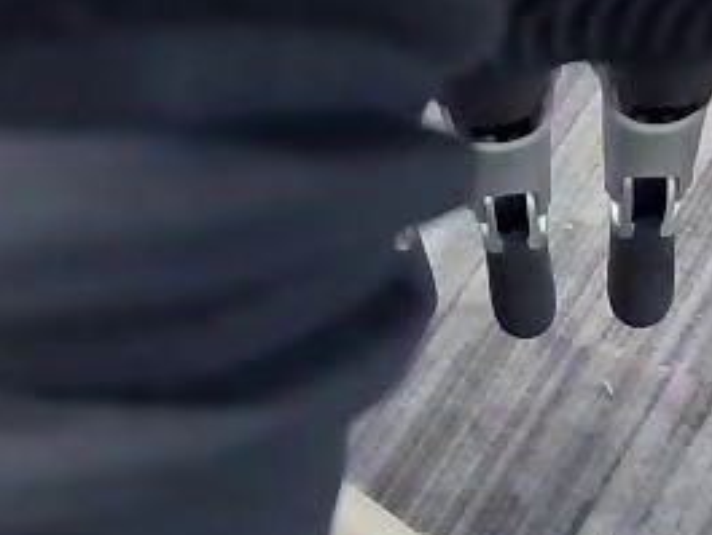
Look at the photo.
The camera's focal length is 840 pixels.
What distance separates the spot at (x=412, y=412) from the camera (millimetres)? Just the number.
616
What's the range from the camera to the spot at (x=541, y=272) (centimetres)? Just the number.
17.7
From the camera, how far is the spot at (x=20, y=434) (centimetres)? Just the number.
5.7
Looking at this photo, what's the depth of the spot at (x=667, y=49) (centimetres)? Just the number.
8.6
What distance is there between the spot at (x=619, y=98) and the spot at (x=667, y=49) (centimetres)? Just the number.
5.1
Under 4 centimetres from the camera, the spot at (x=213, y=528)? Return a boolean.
False
